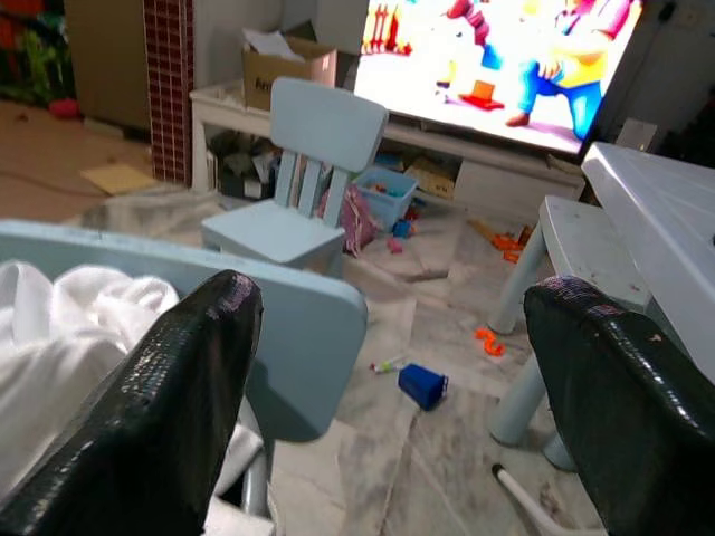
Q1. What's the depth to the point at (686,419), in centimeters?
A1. ~5.9 cm

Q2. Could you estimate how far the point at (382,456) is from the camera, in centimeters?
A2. ~103.6 cm

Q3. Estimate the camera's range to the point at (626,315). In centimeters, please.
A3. ~7.6 cm

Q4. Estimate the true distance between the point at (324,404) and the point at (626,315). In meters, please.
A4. ~0.396 m

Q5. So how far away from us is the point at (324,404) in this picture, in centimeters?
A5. ~44.2 cm

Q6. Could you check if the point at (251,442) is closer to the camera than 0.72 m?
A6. Yes

